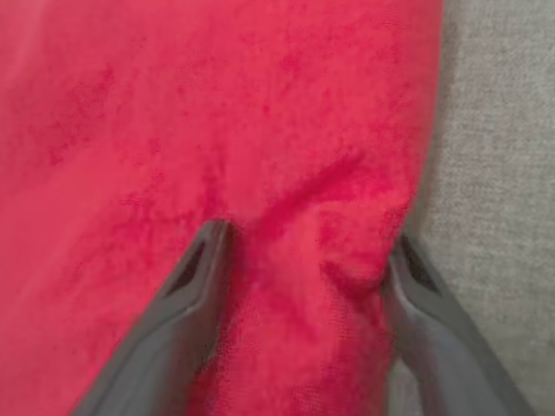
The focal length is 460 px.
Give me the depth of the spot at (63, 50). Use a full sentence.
The spot at (63, 50) has a depth from the camera of 0.147 metres.

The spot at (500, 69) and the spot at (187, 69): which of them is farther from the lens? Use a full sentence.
Comparing how far the spot at (500, 69) and the spot at (187, 69) are from the camera, the farther is the spot at (187, 69).

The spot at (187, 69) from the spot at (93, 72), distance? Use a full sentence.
The Euclidean distance from the spot at (187, 69) to the spot at (93, 72) measures 0.036 metres.

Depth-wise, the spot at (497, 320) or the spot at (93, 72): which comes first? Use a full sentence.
From the camera's viewpoint, the closer of the spot at (497, 320) and the spot at (93, 72) is the spot at (497, 320).

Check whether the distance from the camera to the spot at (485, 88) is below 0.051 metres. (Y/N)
N.

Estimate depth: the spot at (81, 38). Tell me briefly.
The spot at (81, 38) is at a depth of 0.146 metres.

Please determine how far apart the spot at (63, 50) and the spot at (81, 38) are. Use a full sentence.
The actual distance between the spot at (63, 50) and the spot at (81, 38) is close to 0.007 metres.

